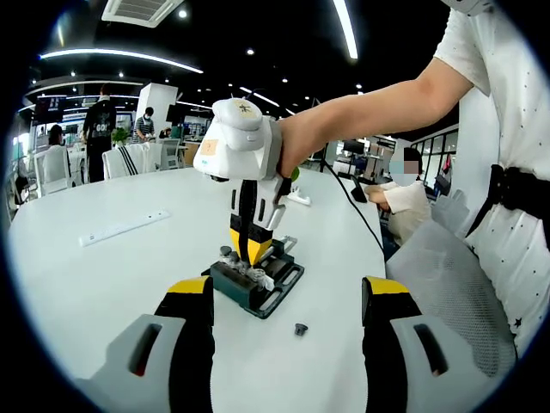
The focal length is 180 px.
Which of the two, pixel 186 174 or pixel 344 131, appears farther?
pixel 186 174

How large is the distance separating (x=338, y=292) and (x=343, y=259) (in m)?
0.119

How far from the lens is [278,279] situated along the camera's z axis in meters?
0.297

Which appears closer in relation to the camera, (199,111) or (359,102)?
(359,102)

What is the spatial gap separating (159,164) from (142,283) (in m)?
0.960

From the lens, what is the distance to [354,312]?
241 millimetres

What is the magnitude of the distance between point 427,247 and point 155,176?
114.1cm

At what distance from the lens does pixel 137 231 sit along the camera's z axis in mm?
338

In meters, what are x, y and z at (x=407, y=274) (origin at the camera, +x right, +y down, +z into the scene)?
(0.268, 0.156, 0.294)

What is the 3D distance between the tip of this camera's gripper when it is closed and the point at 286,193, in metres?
0.120

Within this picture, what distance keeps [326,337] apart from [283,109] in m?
6.101

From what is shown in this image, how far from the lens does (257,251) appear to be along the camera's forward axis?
0.739 feet

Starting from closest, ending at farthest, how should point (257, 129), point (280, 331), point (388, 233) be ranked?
point (257, 129)
point (280, 331)
point (388, 233)

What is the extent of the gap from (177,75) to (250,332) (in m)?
5.634

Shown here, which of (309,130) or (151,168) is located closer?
(309,130)

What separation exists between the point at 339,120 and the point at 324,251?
32.5cm

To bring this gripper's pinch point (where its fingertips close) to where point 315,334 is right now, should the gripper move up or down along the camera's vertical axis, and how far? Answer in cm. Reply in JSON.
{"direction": "down", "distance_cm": 12.9}

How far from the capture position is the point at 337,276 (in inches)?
13.20

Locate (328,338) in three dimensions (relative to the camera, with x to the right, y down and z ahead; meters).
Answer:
(0.065, 0.193, 0.192)

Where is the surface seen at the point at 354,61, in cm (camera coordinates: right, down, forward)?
(132.2, -254.8, 237.3)

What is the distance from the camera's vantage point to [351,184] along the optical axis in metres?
1.429

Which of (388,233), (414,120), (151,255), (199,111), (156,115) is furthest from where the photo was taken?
(199,111)

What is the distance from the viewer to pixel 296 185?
1.102 metres

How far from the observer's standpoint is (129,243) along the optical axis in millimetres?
285

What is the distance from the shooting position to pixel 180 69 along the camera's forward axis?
123.28 inches

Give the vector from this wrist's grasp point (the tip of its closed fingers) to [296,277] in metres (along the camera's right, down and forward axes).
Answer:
(0.024, 0.083, 0.197)

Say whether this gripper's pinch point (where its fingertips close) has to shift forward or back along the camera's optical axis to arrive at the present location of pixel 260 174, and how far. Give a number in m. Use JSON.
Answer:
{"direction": "forward", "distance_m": 0.056}
